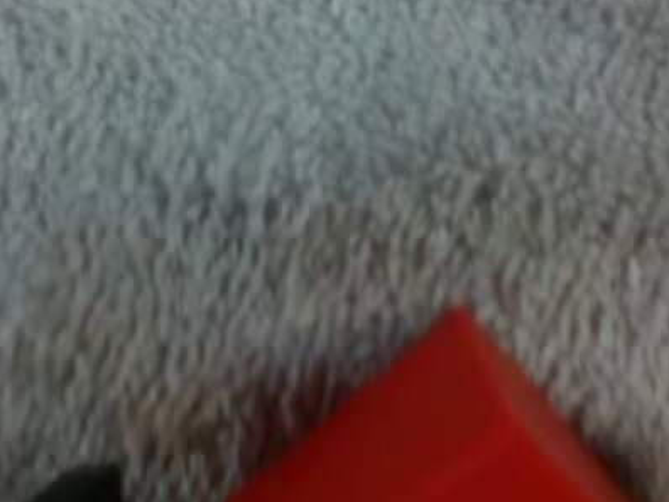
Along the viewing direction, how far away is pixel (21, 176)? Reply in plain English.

In this image, the depth of pixel (21, 176) is roughly 119 millimetres.

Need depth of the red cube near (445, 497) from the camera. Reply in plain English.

In camera coordinates, the red cube near (445, 497) has a depth of 90 millimetres.

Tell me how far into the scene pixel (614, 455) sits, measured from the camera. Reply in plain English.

In this image, the depth of pixel (614, 455) is roughly 127 millimetres.

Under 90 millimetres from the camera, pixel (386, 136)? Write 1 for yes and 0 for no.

0

